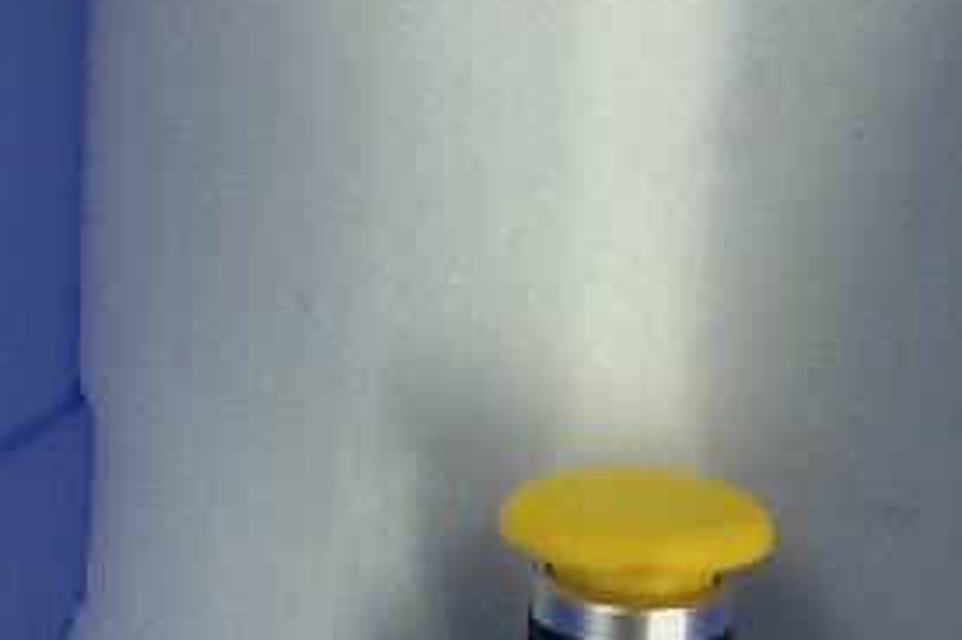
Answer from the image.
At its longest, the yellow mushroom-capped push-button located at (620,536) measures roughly 38 mm.
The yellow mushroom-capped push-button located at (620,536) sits 225 mm from the camera.
